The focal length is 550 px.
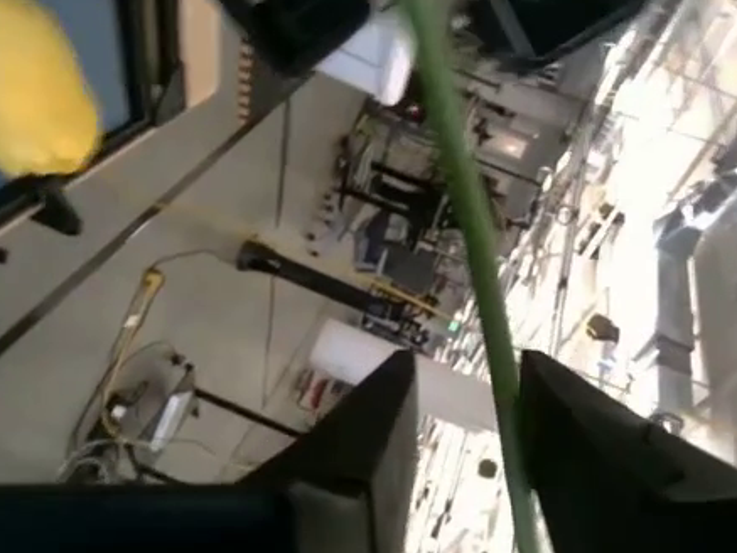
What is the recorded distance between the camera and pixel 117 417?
3.095 meters

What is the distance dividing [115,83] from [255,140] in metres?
3.038

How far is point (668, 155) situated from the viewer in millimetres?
4326

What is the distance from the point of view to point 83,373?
266.5 cm

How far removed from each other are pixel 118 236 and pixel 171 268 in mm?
607

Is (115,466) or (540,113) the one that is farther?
(540,113)

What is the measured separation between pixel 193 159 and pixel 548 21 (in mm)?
2927

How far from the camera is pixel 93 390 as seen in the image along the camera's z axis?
2.814m

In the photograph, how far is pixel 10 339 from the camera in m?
2.098

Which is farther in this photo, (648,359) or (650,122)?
(650,122)

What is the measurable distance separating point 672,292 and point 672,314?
0.209 metres

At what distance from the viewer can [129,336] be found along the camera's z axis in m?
2.963

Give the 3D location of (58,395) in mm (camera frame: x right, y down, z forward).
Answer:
(-1364, 527, 2519)

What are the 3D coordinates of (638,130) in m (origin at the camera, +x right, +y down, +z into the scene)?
(2.413, -1.306, 4.682)

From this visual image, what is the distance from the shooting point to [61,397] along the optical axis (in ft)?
8.383

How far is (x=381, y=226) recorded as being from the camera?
17.106 feet

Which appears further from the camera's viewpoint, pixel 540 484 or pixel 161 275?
pixel 161 275
